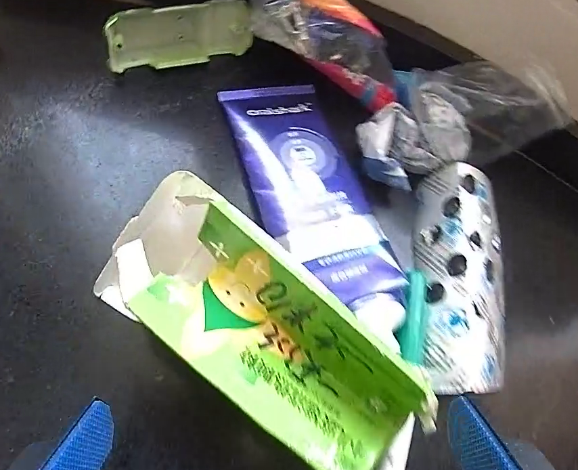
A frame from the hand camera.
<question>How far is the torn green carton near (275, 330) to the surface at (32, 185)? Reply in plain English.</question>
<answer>13.1 centimeters or so.</answer>
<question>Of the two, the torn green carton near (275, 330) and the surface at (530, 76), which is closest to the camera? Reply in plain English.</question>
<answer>Going with the torn green carton near (275, 330).</answer>
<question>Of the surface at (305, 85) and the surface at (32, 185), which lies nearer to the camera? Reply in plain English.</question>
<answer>The surface at (32, 185) is closer.</answer>
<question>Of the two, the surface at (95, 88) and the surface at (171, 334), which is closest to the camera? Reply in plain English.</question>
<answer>The surface at (171, 334), it seems.</answer>
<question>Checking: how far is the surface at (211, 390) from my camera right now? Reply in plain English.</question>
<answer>15.1 centimeters from the camera.</answer>
